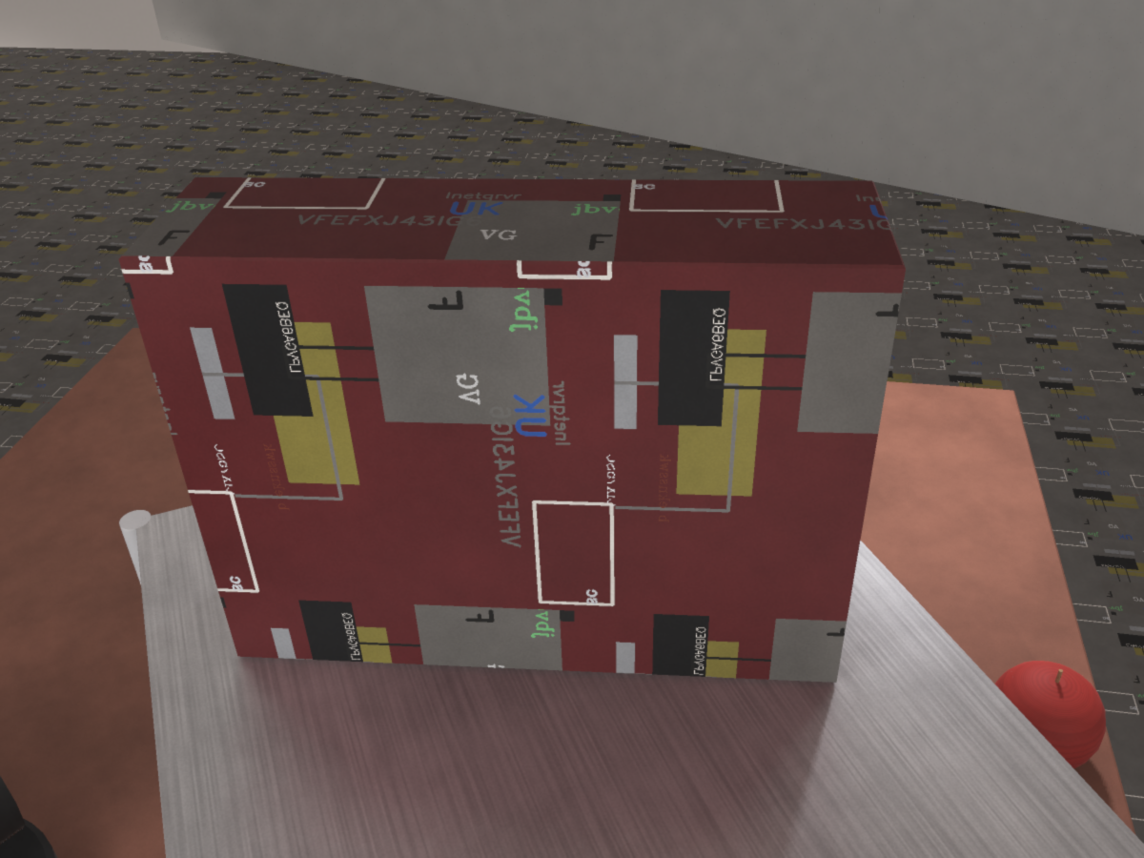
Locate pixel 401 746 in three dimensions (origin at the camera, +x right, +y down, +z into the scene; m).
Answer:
(-0.061, 0.114, 0.387)

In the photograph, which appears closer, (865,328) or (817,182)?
(865,328)

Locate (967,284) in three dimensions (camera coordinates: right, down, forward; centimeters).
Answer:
(105.7, -38.6, 288.2)

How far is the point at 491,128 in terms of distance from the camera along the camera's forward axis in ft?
12.990

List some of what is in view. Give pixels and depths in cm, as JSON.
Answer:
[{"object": "box", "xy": [526, 415], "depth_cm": 34.5}]

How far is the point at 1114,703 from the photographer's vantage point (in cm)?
172.9

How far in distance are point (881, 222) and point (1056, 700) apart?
469mm

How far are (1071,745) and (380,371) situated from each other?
21.35 inches

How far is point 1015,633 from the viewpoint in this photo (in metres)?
0.809

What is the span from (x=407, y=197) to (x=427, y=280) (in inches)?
1.89

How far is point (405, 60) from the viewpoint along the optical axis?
14.079 ft

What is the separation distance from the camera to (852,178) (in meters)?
3.484

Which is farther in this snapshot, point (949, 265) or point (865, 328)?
point (949, 265)

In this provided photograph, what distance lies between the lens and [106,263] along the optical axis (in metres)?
3.133

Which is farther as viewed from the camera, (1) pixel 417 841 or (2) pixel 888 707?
(2) pixel 888 707

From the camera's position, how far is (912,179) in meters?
3.385

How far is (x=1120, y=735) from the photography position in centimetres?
167.7

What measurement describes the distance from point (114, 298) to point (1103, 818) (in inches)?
118.26
